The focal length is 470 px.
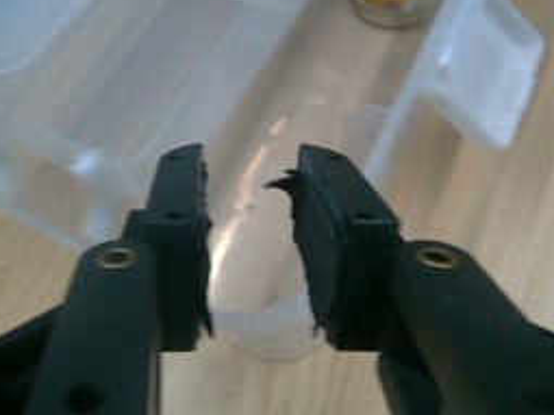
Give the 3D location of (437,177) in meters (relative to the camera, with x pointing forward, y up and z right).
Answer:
(0.279, 0.017, 0.089)

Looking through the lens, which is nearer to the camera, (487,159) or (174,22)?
(487,159)

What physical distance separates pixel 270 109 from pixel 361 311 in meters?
0.245

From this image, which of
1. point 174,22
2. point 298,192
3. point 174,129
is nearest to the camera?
point 298,192

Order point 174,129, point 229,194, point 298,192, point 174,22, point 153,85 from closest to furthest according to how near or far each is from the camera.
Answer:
point 298,192
point 229,194
point 174,129
point 153,85
point 174,22

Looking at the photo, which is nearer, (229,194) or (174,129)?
(229,194)

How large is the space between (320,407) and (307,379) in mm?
14

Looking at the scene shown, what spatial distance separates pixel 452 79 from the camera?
0.667 feet

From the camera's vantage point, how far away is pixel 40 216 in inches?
11.95

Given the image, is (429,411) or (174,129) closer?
(429,411)

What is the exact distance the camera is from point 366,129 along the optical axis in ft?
0.984

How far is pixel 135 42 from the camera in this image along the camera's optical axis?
0.366m

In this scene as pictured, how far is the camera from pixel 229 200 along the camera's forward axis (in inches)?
11.39

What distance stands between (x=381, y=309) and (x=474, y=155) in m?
0.222

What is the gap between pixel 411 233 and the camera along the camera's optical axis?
0.266m

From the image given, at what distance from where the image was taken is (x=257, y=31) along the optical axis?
1.122 feet

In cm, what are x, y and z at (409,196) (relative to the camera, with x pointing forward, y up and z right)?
(27.6, 0.6, 7.3)

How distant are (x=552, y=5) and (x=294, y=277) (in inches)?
9.69

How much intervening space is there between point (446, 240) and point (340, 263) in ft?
0.639

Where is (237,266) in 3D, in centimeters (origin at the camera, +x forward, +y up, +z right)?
(27.0, -3.3, -2.3)

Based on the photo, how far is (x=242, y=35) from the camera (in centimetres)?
33.9

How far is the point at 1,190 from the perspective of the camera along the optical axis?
31.9cm
